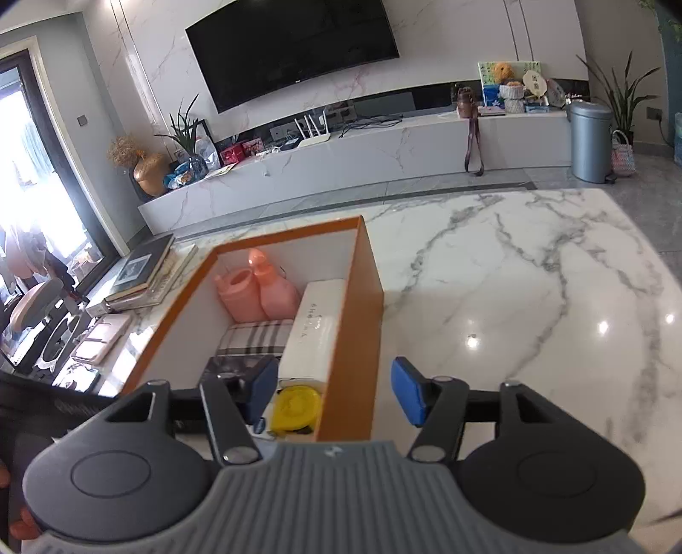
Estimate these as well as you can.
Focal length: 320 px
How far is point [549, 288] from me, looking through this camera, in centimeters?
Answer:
roughly 32.3 cm
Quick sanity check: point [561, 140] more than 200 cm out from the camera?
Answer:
no
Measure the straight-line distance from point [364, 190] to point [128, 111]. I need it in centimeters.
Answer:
roughly 202.3 cm
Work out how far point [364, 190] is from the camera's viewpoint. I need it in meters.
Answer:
roughly 1.668 m
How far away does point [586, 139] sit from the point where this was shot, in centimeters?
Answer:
roughly 103.8 cm
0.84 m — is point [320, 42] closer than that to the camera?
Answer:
no
